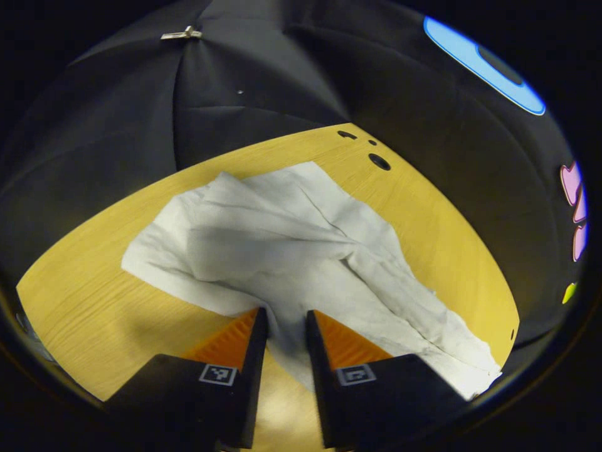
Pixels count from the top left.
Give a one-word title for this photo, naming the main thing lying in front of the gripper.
Cloth

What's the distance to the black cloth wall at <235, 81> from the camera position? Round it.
38 cm

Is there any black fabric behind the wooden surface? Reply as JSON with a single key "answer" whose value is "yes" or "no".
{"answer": "yes"}

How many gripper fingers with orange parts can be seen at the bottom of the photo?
There are two gripper fingers with orange parts.

